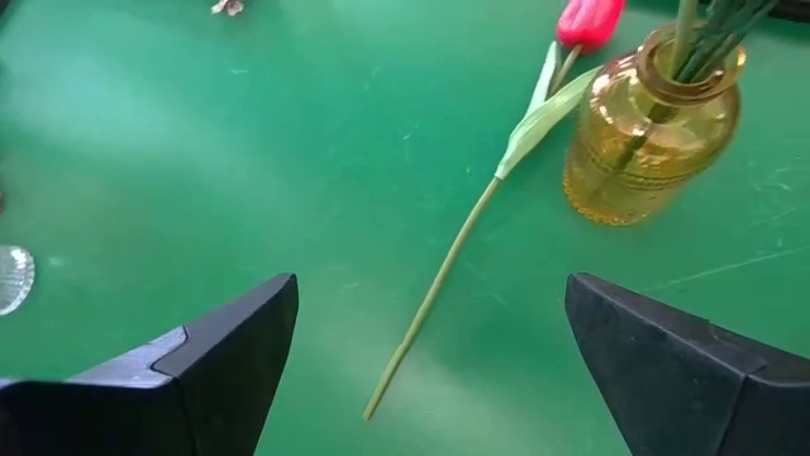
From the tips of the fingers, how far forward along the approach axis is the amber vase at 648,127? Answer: 7.5 cm
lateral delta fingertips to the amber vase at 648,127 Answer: right by 8.9 cm
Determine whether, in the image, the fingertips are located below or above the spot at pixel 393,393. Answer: above
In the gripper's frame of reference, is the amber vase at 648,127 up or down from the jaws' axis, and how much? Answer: up by 3.4 cm
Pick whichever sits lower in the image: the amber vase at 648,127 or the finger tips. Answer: the finger tips
